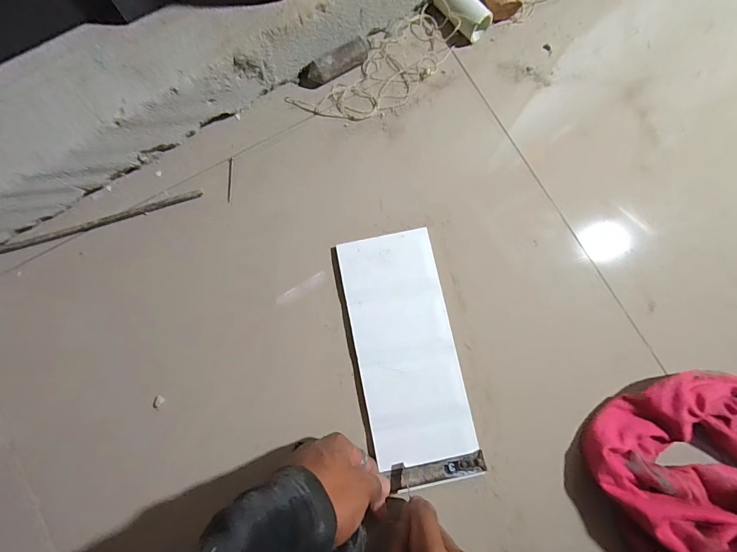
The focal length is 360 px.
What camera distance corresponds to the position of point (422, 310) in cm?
37.1

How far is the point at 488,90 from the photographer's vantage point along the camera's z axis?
0.411m

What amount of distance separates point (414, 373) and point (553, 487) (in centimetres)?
17.4

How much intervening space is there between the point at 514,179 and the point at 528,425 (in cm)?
25.9

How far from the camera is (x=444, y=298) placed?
373 mm

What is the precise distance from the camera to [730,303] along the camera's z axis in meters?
0.388

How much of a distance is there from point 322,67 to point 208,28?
4.43 inches

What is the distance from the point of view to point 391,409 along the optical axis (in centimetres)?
35.8

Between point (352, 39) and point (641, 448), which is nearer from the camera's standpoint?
point (641, 448)

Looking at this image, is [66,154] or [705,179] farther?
[705,179]

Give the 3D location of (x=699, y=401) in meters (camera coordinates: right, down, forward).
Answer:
(0.305, 0.116, 0.334)

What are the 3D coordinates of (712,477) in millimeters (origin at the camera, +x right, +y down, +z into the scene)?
(314, 184, 330)

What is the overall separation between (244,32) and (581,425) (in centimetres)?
49.8

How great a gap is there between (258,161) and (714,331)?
519 millimetres

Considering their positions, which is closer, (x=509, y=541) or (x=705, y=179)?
(x=509, y=541)

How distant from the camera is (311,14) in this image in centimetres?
34.4

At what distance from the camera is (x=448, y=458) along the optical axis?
34.9 cm

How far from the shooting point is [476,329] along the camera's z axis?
376 millimetres

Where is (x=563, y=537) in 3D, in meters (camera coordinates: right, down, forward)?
(0.189, 0.252, 0.349)

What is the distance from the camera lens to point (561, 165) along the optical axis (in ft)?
1.293

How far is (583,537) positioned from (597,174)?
367 mm
